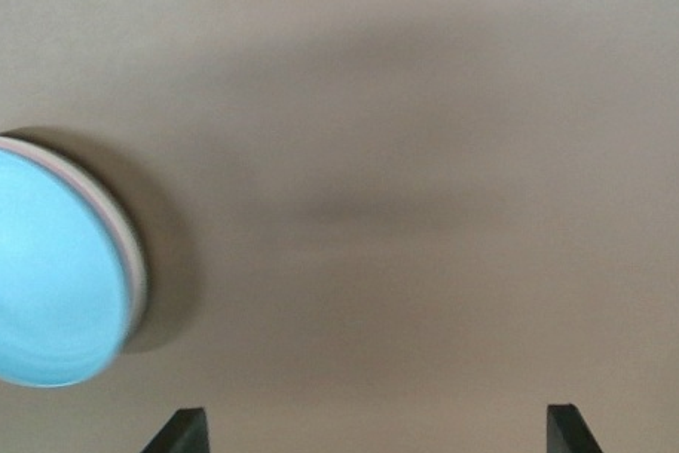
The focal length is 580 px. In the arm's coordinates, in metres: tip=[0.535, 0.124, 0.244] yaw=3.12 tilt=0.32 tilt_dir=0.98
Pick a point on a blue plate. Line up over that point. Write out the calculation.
Blue plate: at (28, 262)
Going straight down, the gripper lands at: (461, 156)
Gap right in the picture ≈ -0.329 m
Gap up in the picture ≈ -0.086 m
Picture right, in the arm's axes = (cos(yaw), sin(yaw)) = (cos(3.12), sin(3.12)) = (-1.000, 0.022)
Picture up, in the arm's axes = (-sin(yaw), cos(yaw)) = (-0.022, -1.000)
Move = gap right · picture right + gap up · picture up = -0.329 · (-1.000, 0.022) + (-0.086) · (-0.022, -1.000) = (0.331, 0.079) m
New position = tip + move = (0.535, 0.124) + (0.331, 0.079) = (0.866, 0.203) m
Distance to move = √(0.331² + 0.079²) = 0.340 m
Lined up to begin with (within 0.02 m)? 0.340 ≥ 0.02, so no
